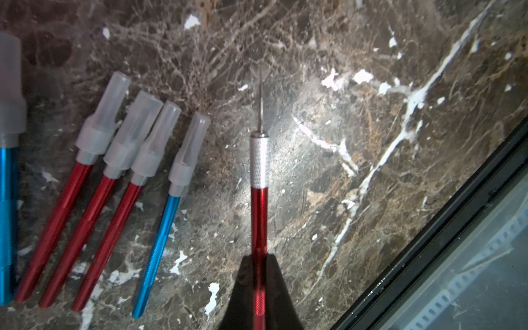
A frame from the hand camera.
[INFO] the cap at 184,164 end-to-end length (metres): 0.049
